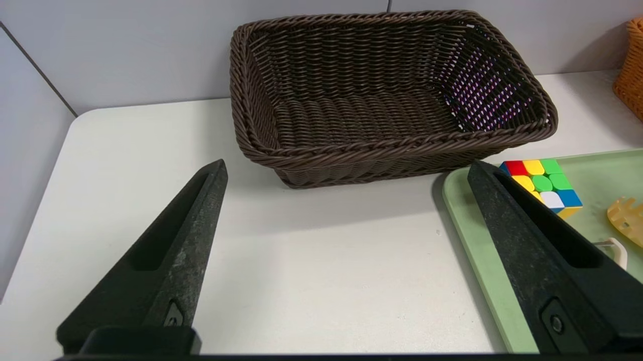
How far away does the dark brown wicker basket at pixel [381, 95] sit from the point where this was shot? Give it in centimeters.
43.7 centimeters

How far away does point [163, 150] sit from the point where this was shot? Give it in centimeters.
39.0 centimeters

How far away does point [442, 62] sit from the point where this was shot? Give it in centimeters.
42.2 centimeters

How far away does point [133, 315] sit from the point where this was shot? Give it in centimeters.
6.3 centimeters

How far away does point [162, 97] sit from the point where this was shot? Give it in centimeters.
42.8 centimeters

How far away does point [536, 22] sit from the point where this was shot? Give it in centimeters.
41.8 centimeters

